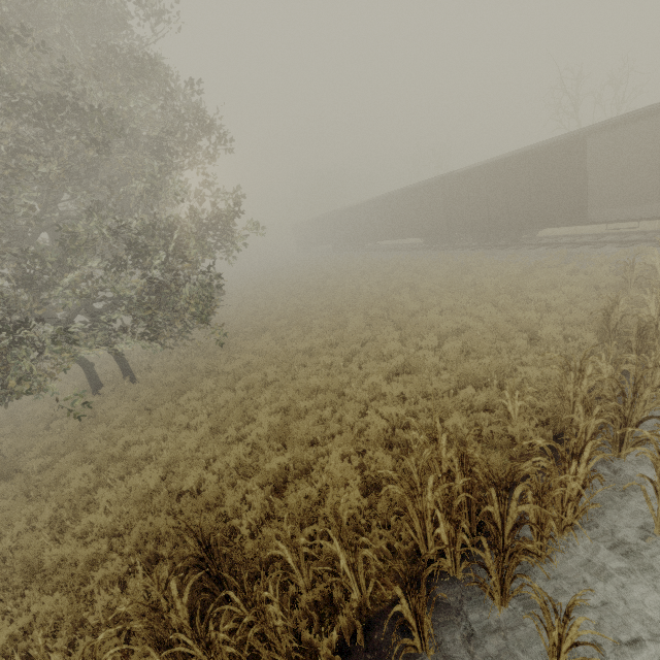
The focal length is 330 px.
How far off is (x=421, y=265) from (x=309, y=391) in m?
14.9

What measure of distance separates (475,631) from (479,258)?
61.0 feet

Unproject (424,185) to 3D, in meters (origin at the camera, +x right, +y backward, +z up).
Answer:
(6.49, -22.70, 9.97)

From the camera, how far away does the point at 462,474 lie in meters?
4.58

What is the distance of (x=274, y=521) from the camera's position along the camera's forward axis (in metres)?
5.43

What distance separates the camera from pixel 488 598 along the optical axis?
4.21m

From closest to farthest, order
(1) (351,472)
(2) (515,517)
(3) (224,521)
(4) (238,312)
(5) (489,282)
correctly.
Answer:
(2) (515,517) → (1) (351,472) → (3) (224,521) → (5) (489,282) → (4) (238,312)

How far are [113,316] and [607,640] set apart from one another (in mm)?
14025

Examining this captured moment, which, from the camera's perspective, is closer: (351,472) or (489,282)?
(351,472)

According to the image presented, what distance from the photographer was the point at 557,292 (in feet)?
37.5

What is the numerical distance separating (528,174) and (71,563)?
825 inches

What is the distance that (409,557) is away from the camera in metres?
4.86

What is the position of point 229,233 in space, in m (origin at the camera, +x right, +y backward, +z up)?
(-4.59, -15.06, 4.40)

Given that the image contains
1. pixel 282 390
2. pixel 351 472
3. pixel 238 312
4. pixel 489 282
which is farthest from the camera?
pixel 238 312

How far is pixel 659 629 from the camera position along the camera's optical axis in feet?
12.0

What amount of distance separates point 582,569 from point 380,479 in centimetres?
302

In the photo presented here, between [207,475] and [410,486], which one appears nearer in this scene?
[410,486]

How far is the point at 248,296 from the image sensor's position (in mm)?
28531

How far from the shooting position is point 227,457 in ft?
23.7

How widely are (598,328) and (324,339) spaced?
8.10 meters

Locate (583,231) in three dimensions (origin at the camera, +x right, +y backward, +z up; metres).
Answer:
(15.01, -19.56, 5.84)

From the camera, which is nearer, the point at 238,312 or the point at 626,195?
the point at 626,195

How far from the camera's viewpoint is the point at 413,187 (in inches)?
939
